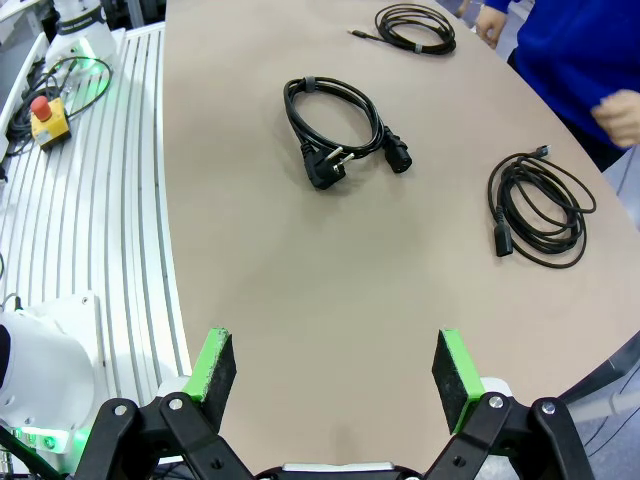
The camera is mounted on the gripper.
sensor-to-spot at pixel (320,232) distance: 0.34 m
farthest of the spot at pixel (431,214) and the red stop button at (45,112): the red stop button at (45,112)
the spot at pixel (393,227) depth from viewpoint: 0.35 m
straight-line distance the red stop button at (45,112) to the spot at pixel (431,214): 0.70 m
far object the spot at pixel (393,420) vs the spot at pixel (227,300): the spot at pixel (227,300)
